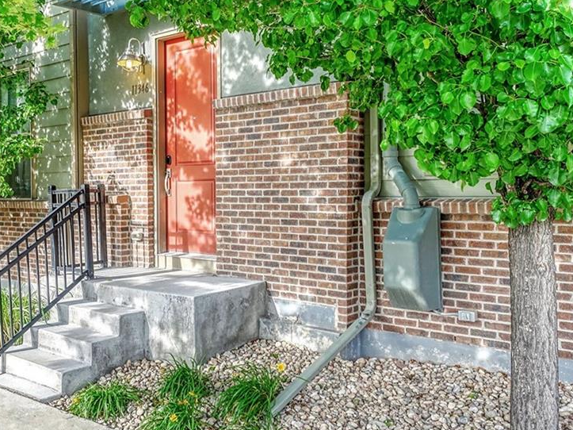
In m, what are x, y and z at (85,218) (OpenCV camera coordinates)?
(-1.91, 0.04, 6.00)

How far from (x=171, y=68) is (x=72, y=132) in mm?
1509

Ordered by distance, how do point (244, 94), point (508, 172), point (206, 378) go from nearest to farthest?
point (508, 172) → point (206, 378) → point (244, 94)

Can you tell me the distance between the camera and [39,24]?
5563mm

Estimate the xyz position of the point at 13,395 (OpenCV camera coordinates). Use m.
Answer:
(-2.08, 1.37, 4.84)

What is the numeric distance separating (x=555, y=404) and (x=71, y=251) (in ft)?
13.5

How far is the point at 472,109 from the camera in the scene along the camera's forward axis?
2836 millimetres

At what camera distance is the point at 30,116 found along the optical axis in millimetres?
6981

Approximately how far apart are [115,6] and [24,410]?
4168 millimetres

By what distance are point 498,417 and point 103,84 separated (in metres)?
5.19

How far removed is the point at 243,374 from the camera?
4.77 m

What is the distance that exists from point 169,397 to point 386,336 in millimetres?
1877

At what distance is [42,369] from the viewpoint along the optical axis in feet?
16.2

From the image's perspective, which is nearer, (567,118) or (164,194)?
(567,118)

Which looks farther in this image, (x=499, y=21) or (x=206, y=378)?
(x=206, y=378)

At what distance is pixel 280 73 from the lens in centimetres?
408

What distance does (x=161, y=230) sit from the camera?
6886 millimetres

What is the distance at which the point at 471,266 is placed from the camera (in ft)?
16.7

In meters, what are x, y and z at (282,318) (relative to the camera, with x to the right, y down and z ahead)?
(-0.07, 0.87, 5.75)

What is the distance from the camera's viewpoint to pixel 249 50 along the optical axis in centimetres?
587

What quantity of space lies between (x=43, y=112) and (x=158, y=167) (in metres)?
1.73

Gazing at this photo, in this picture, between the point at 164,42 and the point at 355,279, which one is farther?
the point at 164,42

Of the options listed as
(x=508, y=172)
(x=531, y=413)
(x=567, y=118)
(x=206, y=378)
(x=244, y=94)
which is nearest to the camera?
(x=567, y=118)
